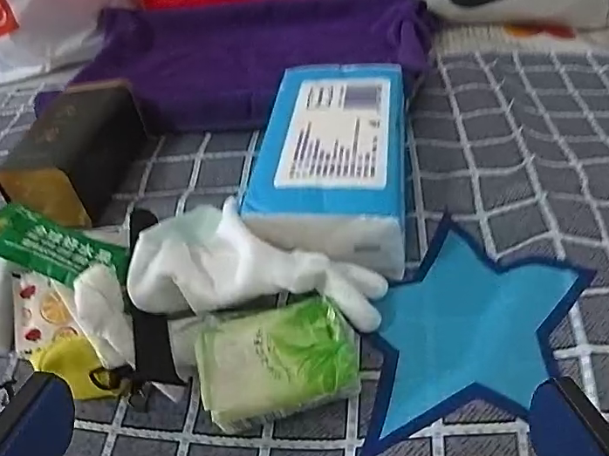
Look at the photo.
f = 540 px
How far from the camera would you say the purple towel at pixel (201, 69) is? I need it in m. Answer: 0.537 meters
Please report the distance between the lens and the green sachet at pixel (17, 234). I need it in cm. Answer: 30.2 centimeters
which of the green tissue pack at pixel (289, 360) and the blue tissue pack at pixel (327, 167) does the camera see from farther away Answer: the blue tissue pack
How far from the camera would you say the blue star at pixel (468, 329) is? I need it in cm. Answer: 27.9 centimeters
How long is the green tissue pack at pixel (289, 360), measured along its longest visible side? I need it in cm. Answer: 8.1 centimeters
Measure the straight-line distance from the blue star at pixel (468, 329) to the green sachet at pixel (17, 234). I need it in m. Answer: 0.273 meters
